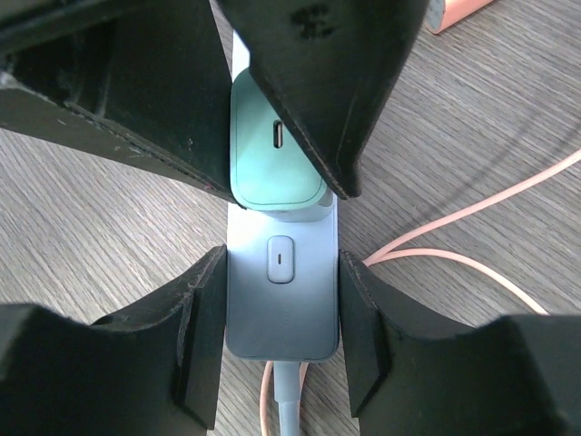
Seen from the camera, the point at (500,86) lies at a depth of 17 cm.
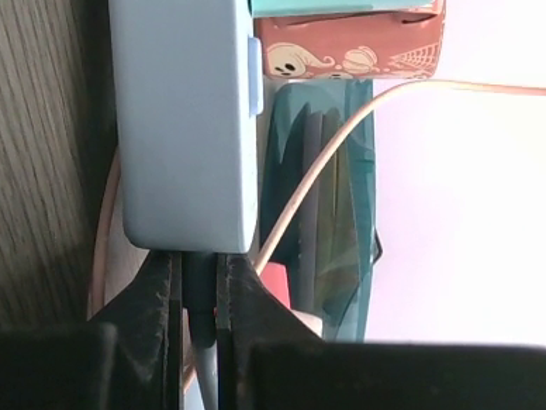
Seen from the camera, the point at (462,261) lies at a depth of 80 cm.
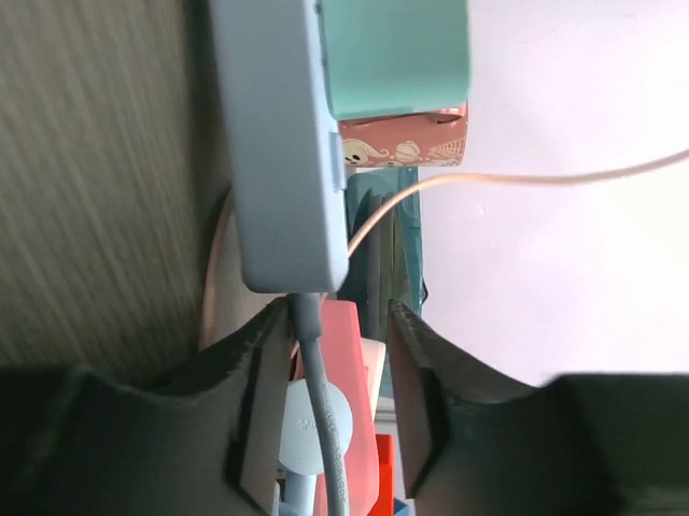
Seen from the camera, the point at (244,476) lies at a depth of 8 cm.
